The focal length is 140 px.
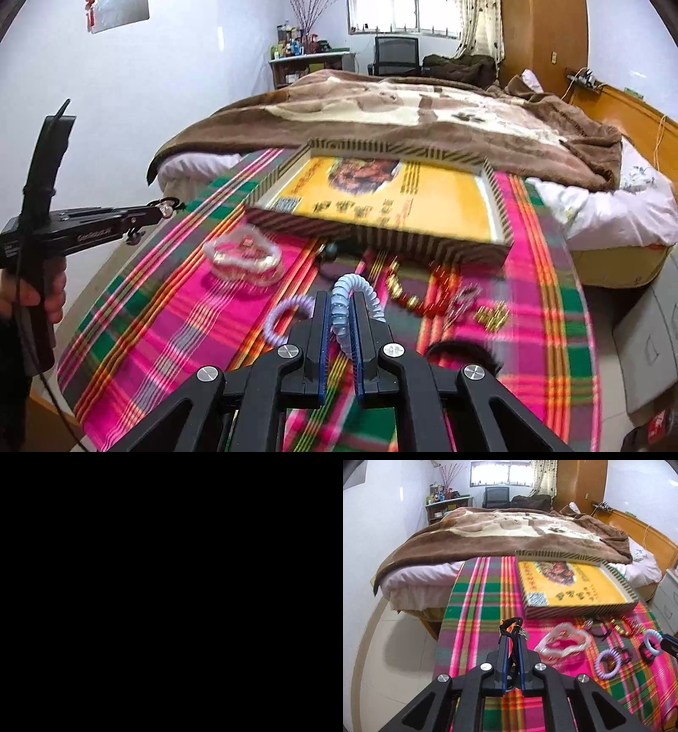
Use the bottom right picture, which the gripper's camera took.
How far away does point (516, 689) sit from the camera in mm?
158

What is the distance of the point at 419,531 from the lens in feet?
1.967

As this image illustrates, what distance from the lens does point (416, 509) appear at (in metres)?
1.343

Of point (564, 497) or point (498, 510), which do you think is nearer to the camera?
point (498, 510)

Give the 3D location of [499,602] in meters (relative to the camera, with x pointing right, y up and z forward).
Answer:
(-0.022, -0.013, 0.284)

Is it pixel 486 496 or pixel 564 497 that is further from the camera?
pixel 486 496

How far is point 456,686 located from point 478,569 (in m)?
0.345

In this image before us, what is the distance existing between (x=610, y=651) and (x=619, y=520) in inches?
76.64

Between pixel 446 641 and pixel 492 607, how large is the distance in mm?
110

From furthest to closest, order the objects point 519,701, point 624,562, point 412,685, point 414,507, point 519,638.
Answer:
1. point 414,507
2. point 624,562
3. point 412,685
4. point 519,701
5. point 519,638

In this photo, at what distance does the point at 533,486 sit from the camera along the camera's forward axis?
193.2 cm

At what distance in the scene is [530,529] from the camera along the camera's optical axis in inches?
33.07

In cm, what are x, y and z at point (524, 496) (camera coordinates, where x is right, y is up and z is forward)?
(21.7, 168.4, 190.6)

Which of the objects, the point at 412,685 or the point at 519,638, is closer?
the point at 519,638

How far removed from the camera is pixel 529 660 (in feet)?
0.265

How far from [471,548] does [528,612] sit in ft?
1.379

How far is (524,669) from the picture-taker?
0.233 feet

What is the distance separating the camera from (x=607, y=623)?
24.8cm

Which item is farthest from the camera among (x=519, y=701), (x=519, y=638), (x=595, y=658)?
(x=595, y=658)

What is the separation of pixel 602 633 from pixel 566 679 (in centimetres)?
22.9

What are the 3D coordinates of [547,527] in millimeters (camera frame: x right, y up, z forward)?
(287, 534, 965)

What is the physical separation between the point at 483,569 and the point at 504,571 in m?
0.062

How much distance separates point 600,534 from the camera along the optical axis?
1093 mm
